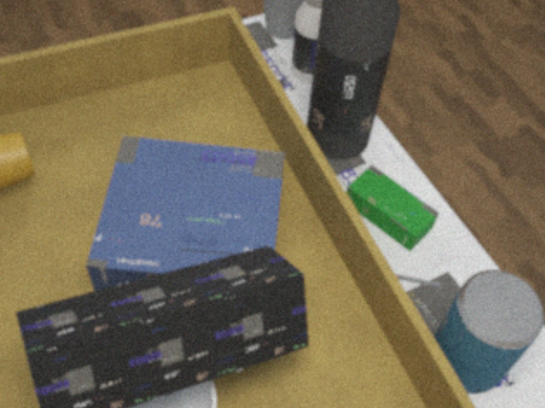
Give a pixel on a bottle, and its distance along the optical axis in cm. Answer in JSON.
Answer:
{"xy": [357, 35], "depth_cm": 64.3}

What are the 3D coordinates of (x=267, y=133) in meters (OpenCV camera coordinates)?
(-0.005, -0.081, 0.804)

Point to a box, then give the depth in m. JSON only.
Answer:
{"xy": [161, 334], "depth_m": 0.519}

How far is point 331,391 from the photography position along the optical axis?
0.627 metres

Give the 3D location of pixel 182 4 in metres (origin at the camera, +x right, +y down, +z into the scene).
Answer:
(-0.274, -0.614, 2.170)

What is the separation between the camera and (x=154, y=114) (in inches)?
31.98

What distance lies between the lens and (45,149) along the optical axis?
2.542 ft

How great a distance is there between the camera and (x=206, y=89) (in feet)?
2.758

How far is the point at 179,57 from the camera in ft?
2.742

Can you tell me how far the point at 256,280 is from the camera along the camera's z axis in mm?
552

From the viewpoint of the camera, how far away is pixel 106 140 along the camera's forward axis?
0.786 meters

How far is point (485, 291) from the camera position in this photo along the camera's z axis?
57.2 cm

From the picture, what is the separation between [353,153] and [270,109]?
0.346 feet
